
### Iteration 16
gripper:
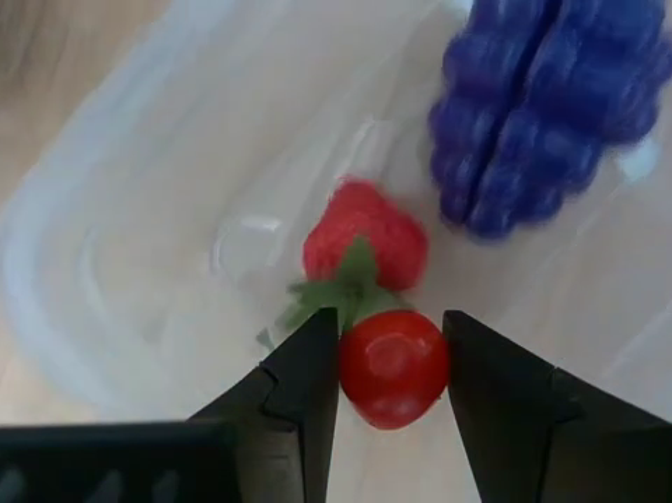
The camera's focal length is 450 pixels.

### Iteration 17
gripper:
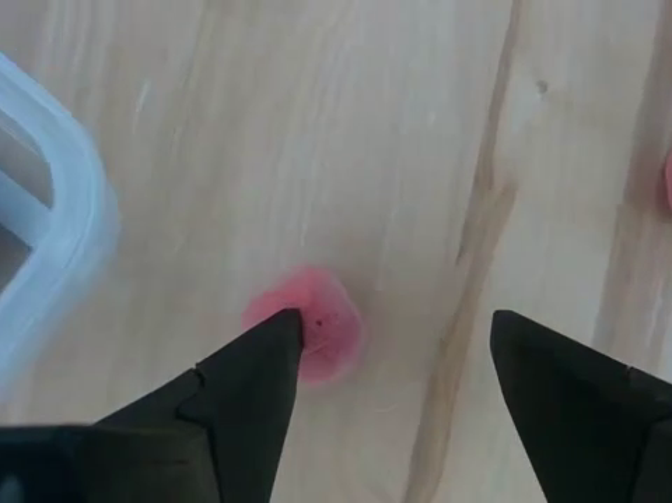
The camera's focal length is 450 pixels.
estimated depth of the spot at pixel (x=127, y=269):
0.138 m

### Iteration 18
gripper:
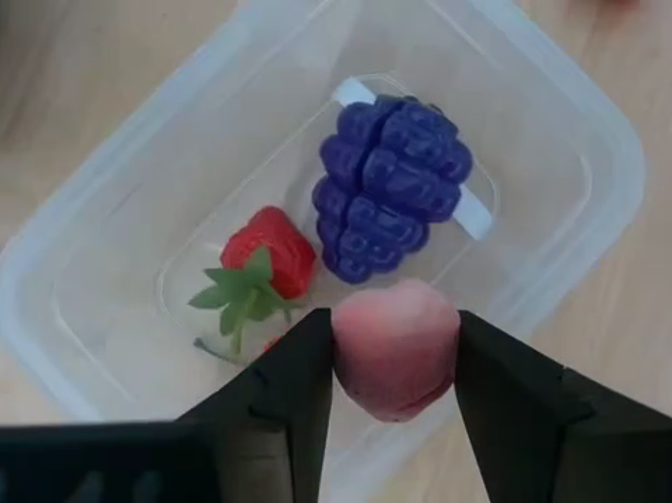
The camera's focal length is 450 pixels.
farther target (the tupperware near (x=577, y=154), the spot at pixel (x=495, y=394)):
The tupperware near (x=577, y=154)
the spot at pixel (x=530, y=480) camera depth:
0.067 m
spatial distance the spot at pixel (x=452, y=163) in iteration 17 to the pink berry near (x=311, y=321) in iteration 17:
0.064 m
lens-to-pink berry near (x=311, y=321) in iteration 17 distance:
0.132 m

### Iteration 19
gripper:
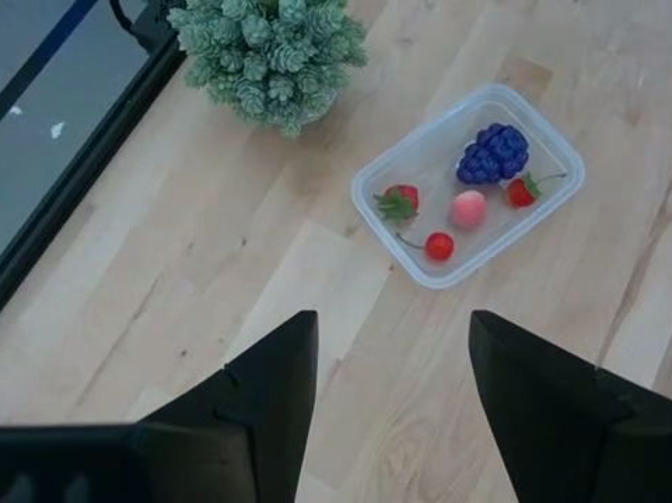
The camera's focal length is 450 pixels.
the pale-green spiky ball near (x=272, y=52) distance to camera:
0.339 m
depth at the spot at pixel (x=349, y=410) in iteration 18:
0.179 m

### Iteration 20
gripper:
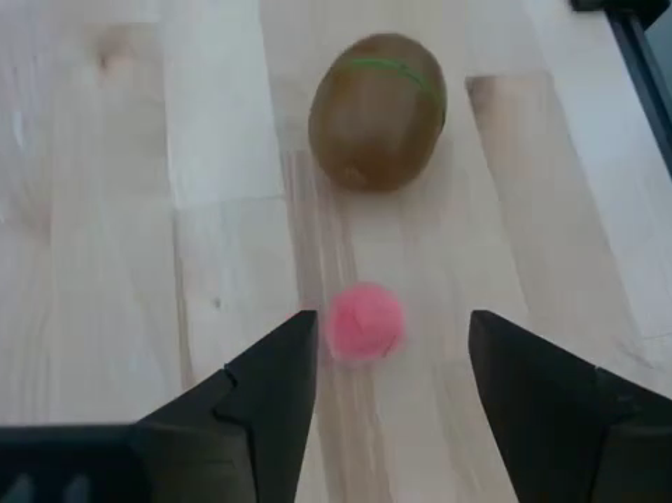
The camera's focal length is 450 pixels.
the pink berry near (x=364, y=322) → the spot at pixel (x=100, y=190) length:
0.125 m
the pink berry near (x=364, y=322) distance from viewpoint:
0.154 m
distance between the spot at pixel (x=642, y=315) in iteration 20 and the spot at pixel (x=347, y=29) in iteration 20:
0.193 m
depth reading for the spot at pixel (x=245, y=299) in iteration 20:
0.181 m
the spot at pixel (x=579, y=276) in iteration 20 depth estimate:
0.192 m
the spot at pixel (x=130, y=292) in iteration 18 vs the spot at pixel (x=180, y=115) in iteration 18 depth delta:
0.045 m
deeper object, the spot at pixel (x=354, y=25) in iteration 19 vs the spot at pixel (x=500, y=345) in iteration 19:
The spot at pixel (x=354, y=25) in iteration 19
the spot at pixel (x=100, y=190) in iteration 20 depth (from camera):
0.193 m
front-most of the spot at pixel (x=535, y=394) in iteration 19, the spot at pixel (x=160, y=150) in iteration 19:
The spot at pixel (x=535, y=394) in iteration 19
